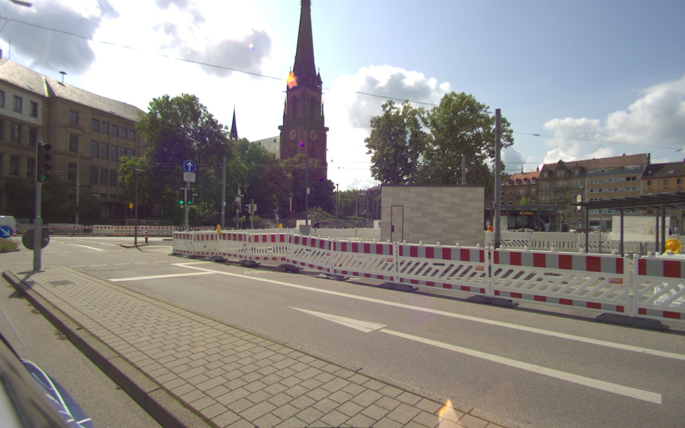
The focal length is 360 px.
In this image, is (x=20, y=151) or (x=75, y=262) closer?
(x=75, y=262)

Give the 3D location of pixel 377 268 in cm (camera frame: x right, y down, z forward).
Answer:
(152, 202, 1328)

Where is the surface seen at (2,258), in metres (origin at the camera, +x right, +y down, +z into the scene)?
(-13.31, 1.78, 14.15)

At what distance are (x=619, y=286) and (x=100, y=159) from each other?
71.0 m

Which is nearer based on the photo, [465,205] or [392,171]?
[465,205]

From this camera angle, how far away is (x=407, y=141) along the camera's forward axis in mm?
58240

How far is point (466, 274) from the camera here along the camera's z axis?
1195cm

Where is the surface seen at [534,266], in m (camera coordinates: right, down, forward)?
(3.70, 0.99, 6.67)

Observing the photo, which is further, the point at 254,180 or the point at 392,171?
the point at 254,180

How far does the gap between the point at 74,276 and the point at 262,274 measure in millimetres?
4657

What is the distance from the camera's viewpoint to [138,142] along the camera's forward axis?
6792 cm

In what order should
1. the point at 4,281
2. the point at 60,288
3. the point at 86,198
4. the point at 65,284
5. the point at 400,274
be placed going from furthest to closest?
the point at 86,198, the point at 400,274, the point at 4,281, the point at 65,284, the point at 60,288

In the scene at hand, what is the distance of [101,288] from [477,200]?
1136 centimetres

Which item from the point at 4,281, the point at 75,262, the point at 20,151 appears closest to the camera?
the point at 4,281

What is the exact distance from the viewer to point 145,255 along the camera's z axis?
17058 millimetres

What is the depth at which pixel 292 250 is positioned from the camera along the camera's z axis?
1818 cm

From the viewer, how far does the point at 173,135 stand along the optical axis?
50.9 m

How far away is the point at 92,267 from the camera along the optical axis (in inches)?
462

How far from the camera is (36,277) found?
335 inches

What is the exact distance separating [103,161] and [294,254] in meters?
59.1

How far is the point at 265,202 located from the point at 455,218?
169ft

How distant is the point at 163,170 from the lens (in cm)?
5416

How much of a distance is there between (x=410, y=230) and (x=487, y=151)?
43.6 m
